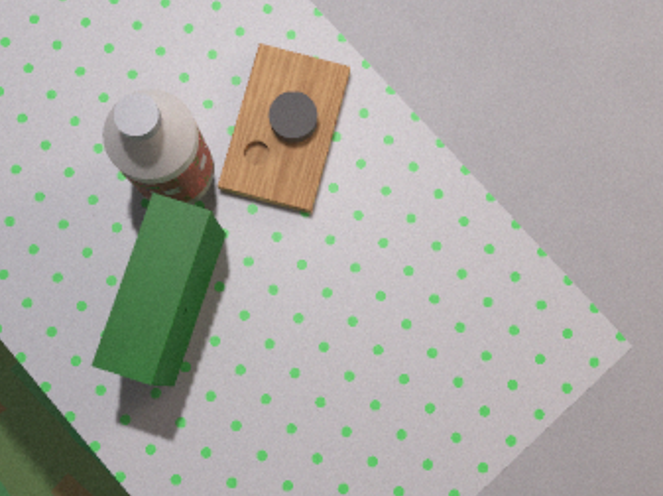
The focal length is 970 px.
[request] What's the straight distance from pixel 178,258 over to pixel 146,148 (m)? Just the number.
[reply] 0.082
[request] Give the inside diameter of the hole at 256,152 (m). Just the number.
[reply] 0.021
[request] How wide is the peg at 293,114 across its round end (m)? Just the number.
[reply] 0.040
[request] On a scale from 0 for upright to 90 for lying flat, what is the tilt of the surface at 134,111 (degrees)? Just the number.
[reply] 90
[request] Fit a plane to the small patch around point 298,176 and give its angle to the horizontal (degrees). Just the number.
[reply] 0
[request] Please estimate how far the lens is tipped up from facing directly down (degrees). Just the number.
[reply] 9
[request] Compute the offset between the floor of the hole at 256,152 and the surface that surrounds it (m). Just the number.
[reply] 0.009
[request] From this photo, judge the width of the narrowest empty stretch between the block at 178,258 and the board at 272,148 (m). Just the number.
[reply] 0.033
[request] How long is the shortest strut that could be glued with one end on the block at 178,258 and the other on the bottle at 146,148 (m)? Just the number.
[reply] 0.008
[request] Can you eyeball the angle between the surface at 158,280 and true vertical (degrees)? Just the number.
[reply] 90
